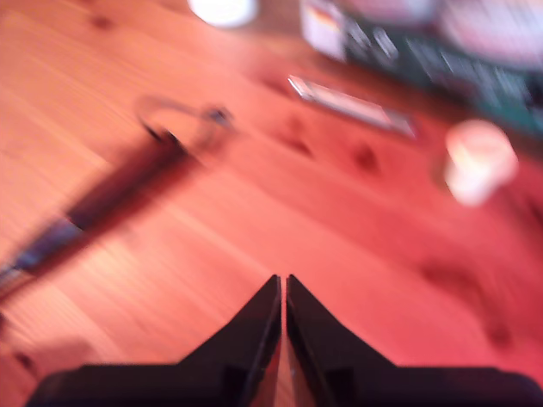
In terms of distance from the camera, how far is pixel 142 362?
0.797 feet

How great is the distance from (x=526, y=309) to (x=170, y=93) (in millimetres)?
338

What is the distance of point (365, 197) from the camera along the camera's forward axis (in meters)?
0.290

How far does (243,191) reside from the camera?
30.7 centimetres

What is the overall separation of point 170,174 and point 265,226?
0.098 m

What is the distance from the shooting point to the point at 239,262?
27.2 cm

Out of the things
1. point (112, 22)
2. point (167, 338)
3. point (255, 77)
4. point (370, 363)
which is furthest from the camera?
point (112, 22)

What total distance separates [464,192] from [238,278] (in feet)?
0.548

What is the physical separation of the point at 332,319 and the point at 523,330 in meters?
0.188

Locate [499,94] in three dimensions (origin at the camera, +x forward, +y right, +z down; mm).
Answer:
(296, 172, -83)

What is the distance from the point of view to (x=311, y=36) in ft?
1.245

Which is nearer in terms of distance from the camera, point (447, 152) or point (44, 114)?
point (447, 152)

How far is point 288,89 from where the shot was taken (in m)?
0.367

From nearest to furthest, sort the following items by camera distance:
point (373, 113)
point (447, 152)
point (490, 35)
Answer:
point (490, 35)
point (447, 152)
point (373, 113)

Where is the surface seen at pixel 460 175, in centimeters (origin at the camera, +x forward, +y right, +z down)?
(26.0, 12.6, -1.8)

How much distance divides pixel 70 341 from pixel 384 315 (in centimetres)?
20.0

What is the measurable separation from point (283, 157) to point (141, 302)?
15.3 centimetres

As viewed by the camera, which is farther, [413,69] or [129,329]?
[413,69]

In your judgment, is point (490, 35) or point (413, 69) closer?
point (490, 35)

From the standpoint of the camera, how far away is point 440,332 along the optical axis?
231 millimetres

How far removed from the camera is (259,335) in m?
0.090

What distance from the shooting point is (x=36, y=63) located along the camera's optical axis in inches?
17.37

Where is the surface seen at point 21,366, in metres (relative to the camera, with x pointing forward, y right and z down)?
(0.252, -0.159, 0.104)
